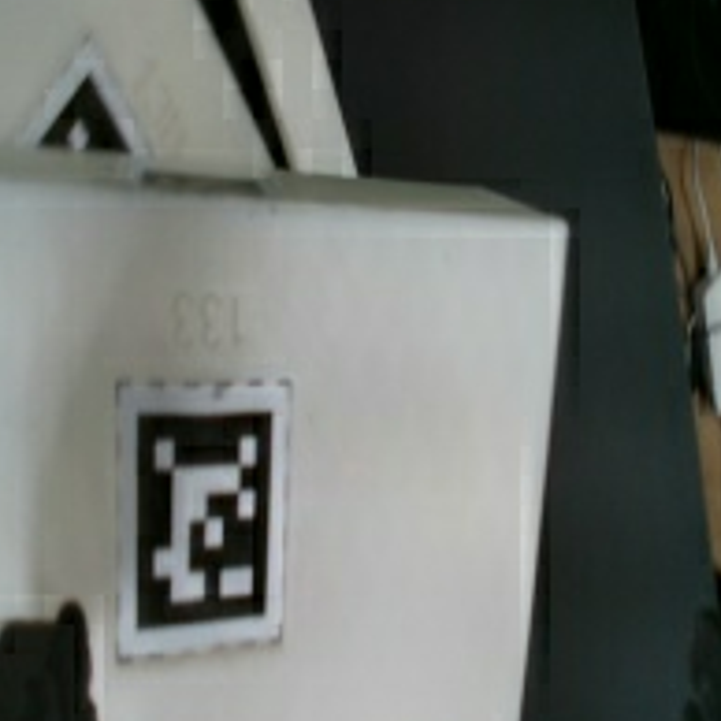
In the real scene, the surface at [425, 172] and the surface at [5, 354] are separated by two hundred eleven millimetres, point to point.
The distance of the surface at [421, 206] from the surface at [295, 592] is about forty-one millimetres.
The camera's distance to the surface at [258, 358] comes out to eighty-nine millimetres.
